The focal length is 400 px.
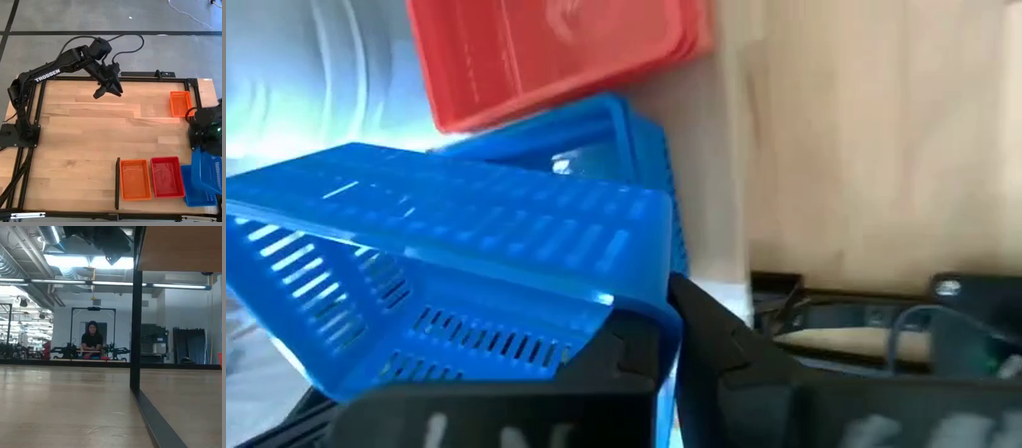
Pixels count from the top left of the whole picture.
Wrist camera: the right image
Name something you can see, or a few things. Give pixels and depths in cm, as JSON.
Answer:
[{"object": "basket", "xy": [450, 260], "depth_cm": 8.8}]

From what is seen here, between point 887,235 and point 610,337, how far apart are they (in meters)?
0.30

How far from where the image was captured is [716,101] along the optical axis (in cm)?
19.0

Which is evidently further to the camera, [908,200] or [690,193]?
[908,200]

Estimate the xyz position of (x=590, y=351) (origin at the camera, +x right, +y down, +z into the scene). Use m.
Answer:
(-0.005, 0.020, 0.064)

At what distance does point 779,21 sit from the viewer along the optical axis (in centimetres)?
30.7

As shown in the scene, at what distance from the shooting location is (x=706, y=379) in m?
0.07

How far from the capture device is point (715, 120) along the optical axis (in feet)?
0.63

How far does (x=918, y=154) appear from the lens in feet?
0.91

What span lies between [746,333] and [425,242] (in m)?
0.07

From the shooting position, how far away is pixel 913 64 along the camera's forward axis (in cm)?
26.8

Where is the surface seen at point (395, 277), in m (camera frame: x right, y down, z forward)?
(-0.103, 0.024, 0.183)

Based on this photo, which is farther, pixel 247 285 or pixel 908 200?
pixel 908 200

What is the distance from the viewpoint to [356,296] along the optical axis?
169mm

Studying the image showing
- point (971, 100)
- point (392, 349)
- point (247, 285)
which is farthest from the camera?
point (971, 100)

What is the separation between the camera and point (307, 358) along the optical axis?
0.15 m

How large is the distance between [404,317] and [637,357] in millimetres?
162

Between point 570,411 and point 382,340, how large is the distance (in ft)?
0.58
